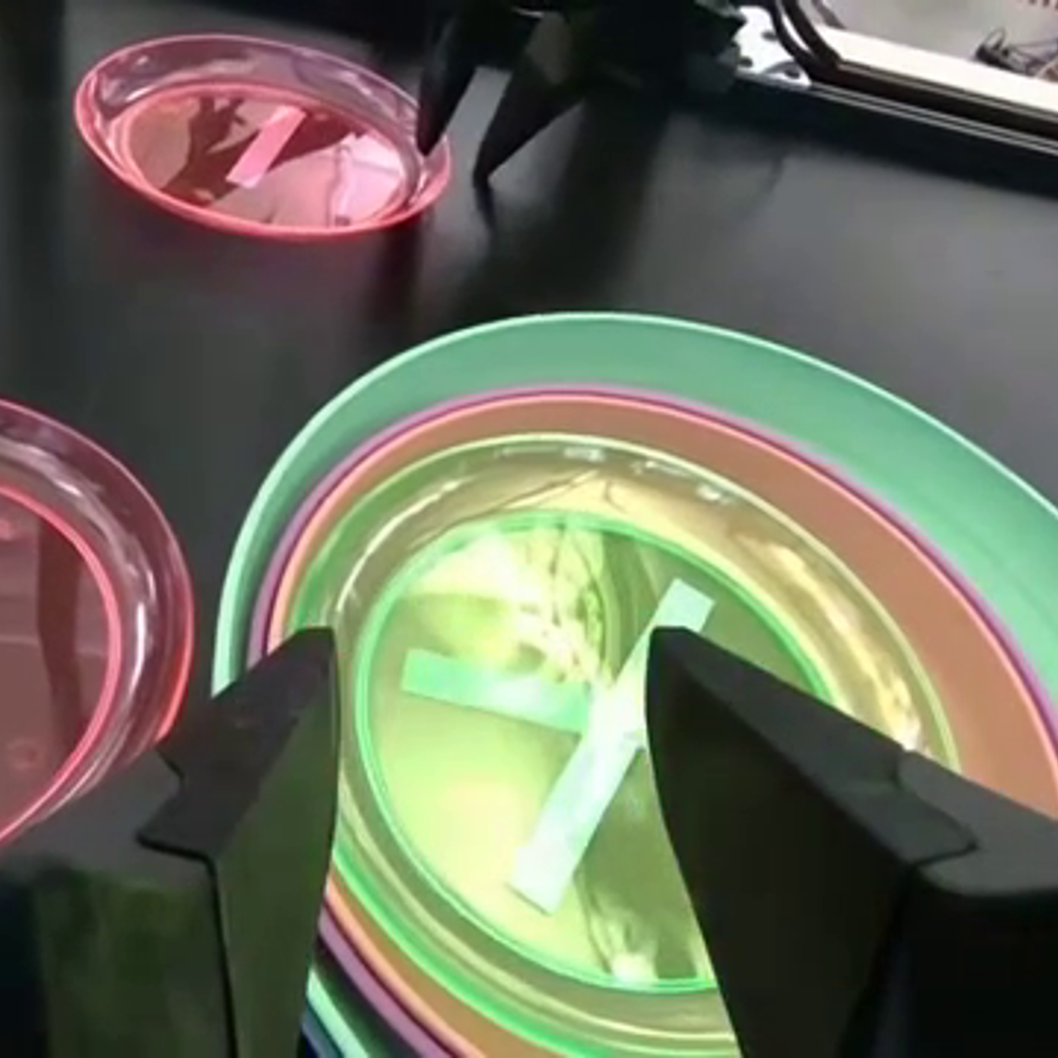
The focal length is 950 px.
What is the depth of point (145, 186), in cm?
37.1
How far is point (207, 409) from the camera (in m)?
0.31
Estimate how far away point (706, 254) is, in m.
0.43
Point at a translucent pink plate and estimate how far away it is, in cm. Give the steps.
Pixel: (239, 127)
Endpoints: (79, 105), (449, 172)
Span in the image = sqrt((449 - 79)^2 + (172 - 105)^2) = 376 px
Real span: about 16.1 cm
Depth = focal length * real span / span in the image = 950 * 16.1 / 376 = 40.7 cm
